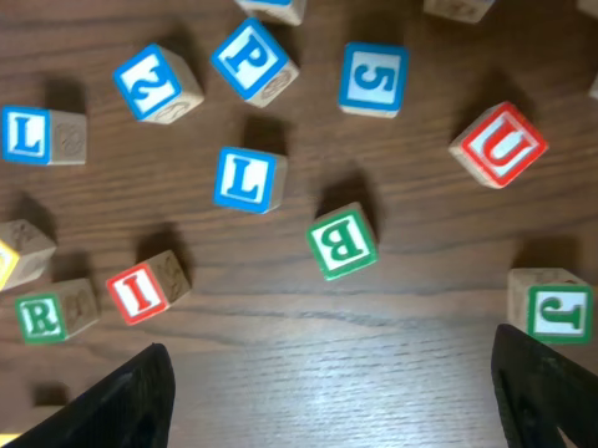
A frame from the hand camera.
Q: Nearer to camera: the point at 239,71, or the point at 111,218? Answer in a sentence.
A: The point at 239,71 is in front.
Q: What's farther from the viewpoint: the point at 511,217 or the point at 36,415? Answer in a sentence.
A: The farther one is the point at 36,415.
Q: Taking depth into account, what's the distance between the point at 568,351 and the point at 239,71? I need it in cm. Tell me briefly.
A: 23.9 cm
Q: Looking from the camera, how much further away is the point at 258,390 than the point at 568,351? I need it in cm. Tell me briefly.
A: About 4.1 cm further away.
Q: what is distance of the point at 104,329 to the camera
I need it in cm. Tell me briefly.
A: Approximately 27.8 cm.
Q: Say how far the point at 104,329 is from the point at 258,390. I need it in cm. Tell me briefly.
A: Roughly 11.2 cm in a straight line.
